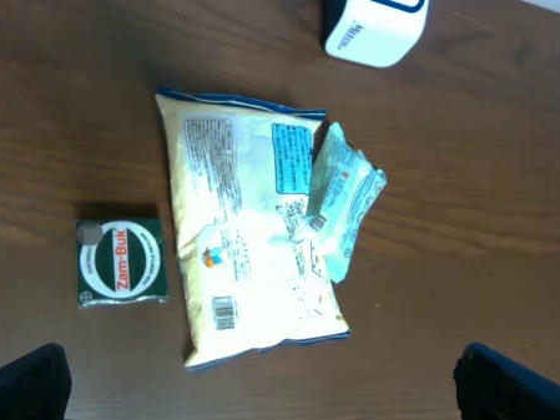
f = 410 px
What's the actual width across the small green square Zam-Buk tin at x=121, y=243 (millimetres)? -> 59 millimetres
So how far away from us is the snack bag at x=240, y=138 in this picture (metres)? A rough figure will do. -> 0.30 metres
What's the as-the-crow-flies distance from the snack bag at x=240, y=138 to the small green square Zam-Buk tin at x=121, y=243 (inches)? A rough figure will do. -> 5 inches
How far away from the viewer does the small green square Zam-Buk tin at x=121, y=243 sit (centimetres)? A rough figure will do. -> 29 centimetres
